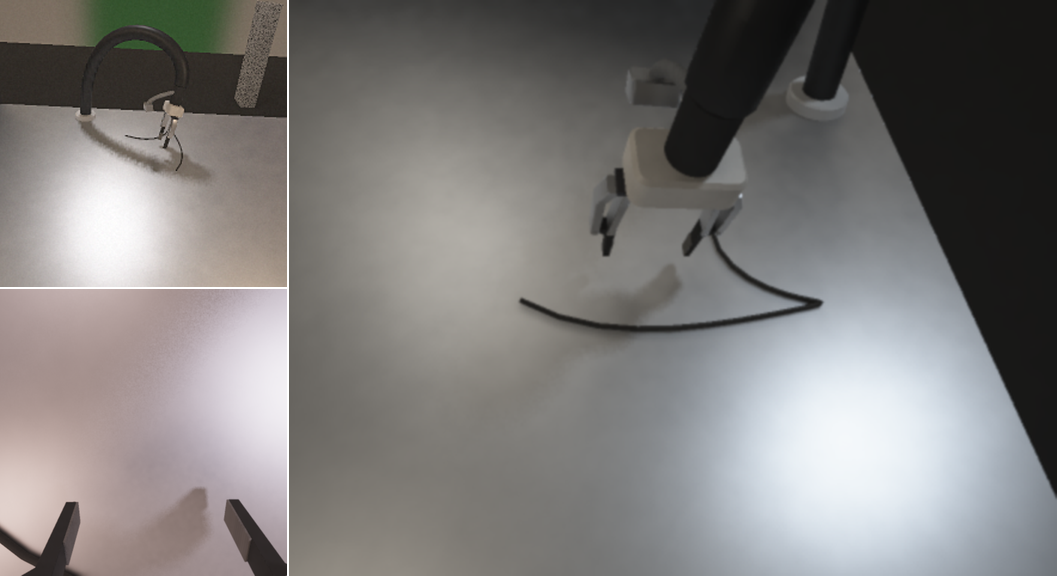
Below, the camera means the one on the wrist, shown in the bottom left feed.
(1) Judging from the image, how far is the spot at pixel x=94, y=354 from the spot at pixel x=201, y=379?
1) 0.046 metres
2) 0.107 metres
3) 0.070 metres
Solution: 3
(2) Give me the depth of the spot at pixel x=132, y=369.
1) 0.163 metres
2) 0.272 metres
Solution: 1
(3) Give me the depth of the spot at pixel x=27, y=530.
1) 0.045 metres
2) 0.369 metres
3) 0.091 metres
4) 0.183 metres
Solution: 4
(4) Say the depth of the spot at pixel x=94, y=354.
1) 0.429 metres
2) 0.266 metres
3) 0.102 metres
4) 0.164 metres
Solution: 4
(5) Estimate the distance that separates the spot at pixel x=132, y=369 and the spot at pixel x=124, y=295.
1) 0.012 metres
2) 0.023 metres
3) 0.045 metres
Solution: 3
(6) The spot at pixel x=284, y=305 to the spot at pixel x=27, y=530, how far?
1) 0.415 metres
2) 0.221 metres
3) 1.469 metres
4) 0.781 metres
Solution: 2
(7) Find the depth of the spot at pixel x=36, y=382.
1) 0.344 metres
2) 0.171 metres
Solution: 2
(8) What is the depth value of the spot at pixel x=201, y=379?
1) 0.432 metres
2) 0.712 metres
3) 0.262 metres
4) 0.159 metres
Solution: 4
